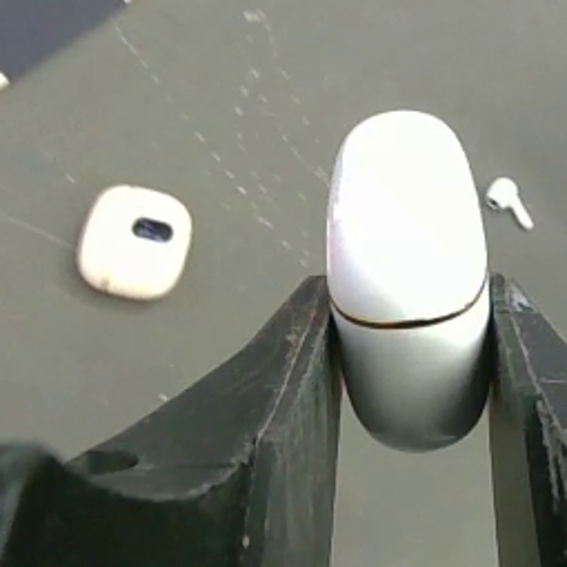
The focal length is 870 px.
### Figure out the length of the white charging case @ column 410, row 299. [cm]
5.2 cm

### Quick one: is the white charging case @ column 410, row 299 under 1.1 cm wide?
Nope

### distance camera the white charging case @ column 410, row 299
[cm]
11.4 cm

